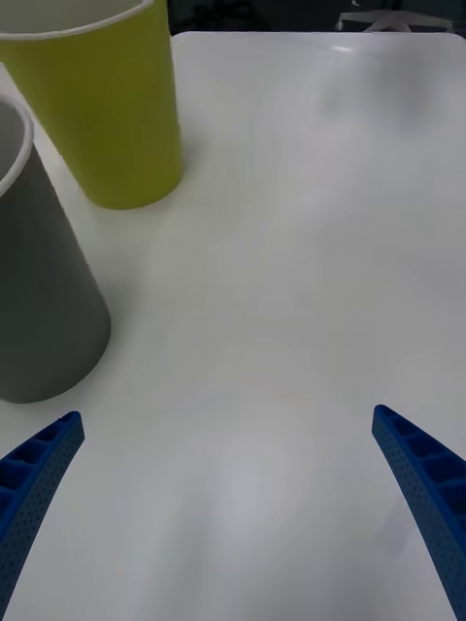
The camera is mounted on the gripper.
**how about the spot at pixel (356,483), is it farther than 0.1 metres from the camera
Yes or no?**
Yes.

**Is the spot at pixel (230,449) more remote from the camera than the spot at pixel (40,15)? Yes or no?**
No.

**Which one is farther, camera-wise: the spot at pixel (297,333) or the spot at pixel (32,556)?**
The spot at pixel (297,333).

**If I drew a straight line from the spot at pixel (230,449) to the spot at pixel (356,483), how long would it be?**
0.113 metres.

